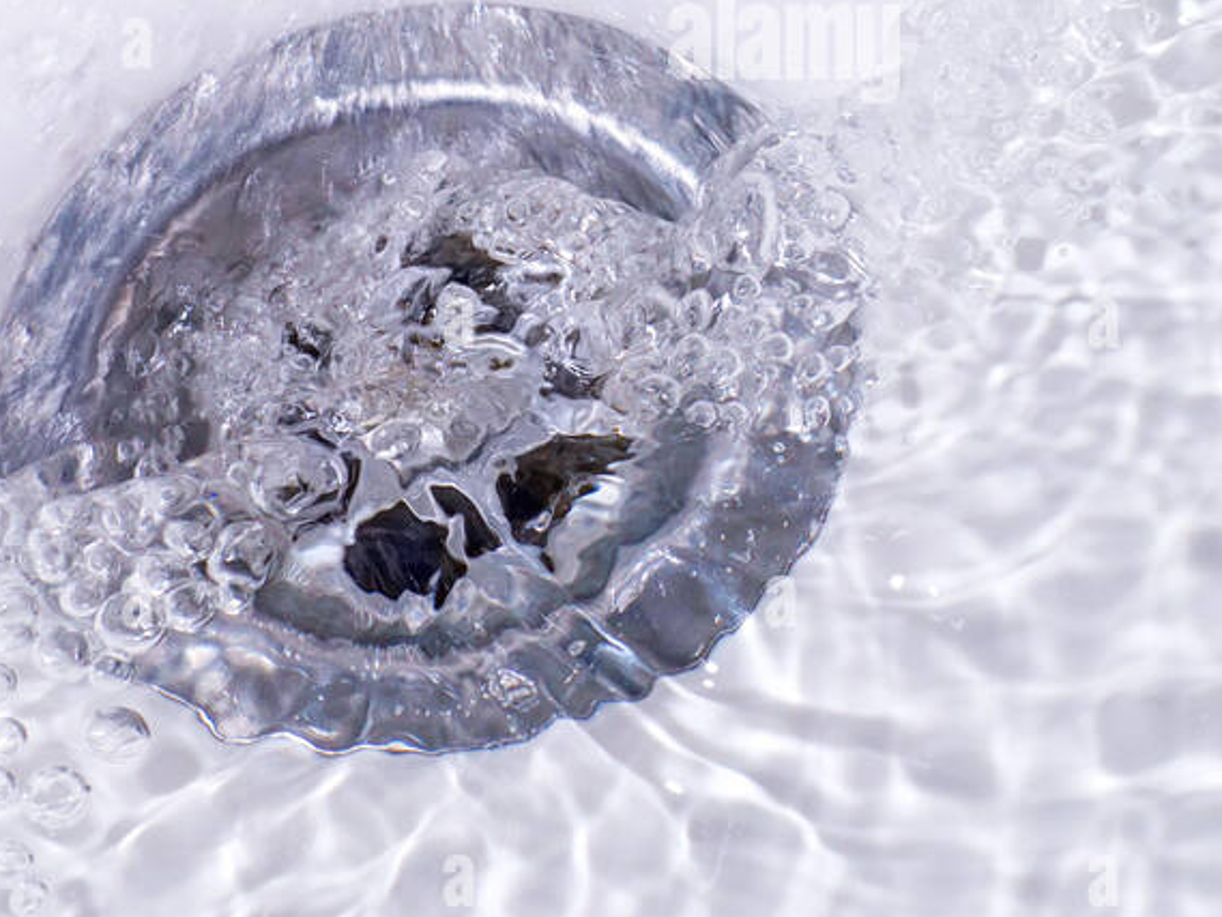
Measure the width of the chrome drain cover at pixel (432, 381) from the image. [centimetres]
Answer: approximately 6.9 centimetres
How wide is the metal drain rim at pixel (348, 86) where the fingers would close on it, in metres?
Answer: approximately 0.066 metres
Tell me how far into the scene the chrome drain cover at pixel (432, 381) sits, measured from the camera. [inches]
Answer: approximately 11.6 inches
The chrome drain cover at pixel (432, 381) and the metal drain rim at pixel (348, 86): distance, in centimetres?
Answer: approximately 3.0 centimetres
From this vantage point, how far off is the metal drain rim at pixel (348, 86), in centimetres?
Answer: approximately 31.2 centimetres
